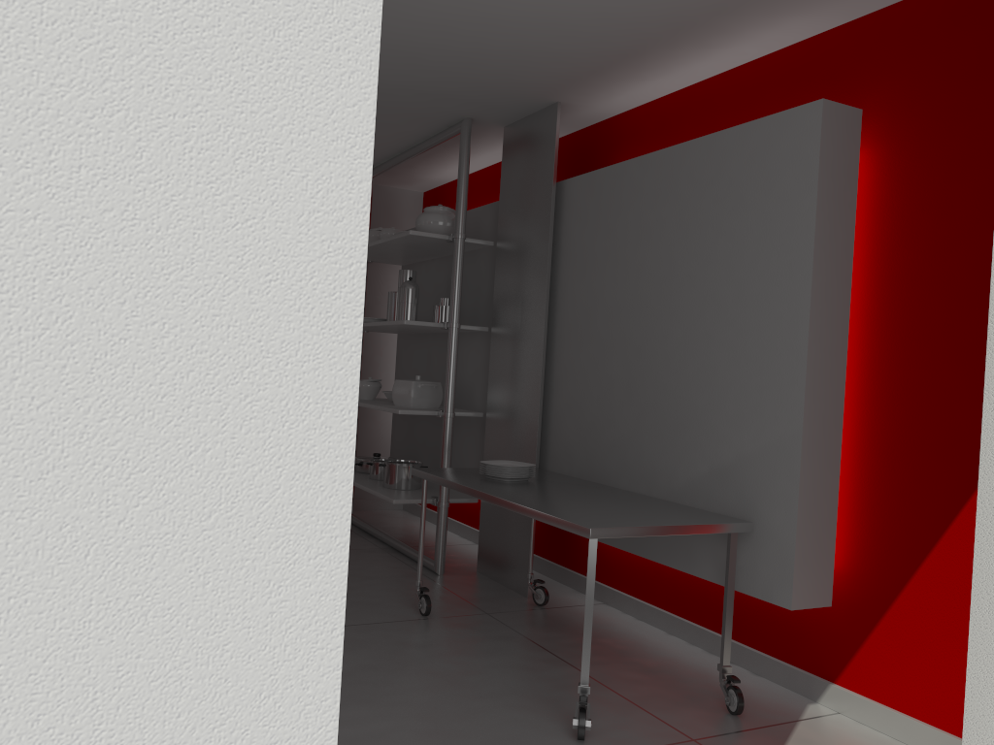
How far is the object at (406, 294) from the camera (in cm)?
531.8
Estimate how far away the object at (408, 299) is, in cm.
514.1
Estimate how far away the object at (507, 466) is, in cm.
397.2
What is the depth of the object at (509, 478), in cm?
397.2
